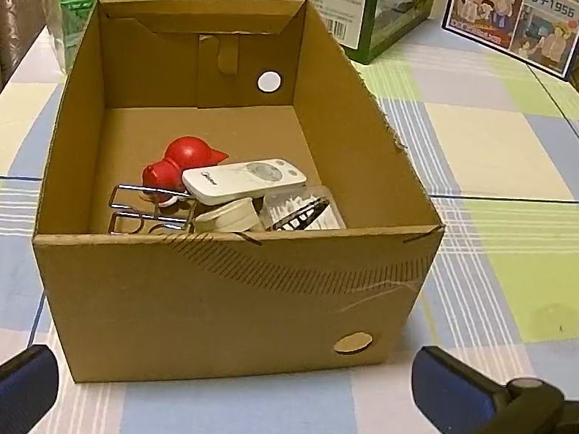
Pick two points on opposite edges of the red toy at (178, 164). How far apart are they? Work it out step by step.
True size ≈ 6.1 cm
Opposite edges: (148, 187), (207, 144)
Apparent size = √((207 − 148)² + (187 − 144)²) = 73 px
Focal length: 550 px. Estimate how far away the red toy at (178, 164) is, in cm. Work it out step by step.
Depth = focal length × true size ÷ apparent size = 550 × 6.1 ÷ 73 = 46.0 cm
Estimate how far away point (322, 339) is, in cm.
32.4
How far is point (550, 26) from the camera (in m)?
0.693
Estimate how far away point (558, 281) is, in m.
0.424
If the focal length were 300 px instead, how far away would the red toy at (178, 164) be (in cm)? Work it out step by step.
Depth = focal length × true size ÷ apparent size = 300 × 6.1 ÷ 73 = 25.1 cm
